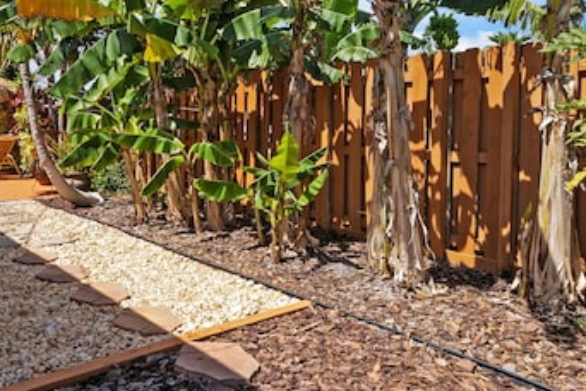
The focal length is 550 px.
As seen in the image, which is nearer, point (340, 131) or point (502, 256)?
point (502, 256)

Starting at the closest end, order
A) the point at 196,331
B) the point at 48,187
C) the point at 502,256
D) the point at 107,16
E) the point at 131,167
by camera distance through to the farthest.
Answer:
the point at 196,331 < the point at 502,256 < the point at 107,16 < the point at 131,167 < the point at 48,187

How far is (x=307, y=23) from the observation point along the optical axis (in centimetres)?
513

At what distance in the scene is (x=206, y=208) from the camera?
21.5 ft

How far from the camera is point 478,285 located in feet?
14.6

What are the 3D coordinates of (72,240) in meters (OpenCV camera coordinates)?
(-2.50, 0.51, 6.17)

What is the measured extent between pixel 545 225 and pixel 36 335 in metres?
3.40

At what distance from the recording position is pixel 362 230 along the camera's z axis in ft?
19.2

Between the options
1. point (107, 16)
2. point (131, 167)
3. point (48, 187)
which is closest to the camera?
point (107, 16)

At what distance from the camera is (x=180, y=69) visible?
22.5 ft

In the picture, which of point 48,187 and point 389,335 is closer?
point 389,335

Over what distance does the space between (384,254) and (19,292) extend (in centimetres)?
295

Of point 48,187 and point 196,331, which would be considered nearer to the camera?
point 196,331

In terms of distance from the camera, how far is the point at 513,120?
4378mm

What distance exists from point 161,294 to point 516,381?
2570 mm

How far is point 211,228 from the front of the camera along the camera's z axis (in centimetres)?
647

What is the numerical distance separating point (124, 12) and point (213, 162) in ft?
6.38

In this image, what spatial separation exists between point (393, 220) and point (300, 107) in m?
1.53

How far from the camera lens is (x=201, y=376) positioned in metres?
3.00

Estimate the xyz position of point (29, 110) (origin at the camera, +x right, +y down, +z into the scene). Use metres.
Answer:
(-4.25, -1.37, 8.55)

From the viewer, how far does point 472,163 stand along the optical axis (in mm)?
4726

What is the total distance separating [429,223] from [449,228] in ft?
0.67

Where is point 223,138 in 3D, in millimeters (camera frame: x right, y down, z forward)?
(-805, -667, 6268)
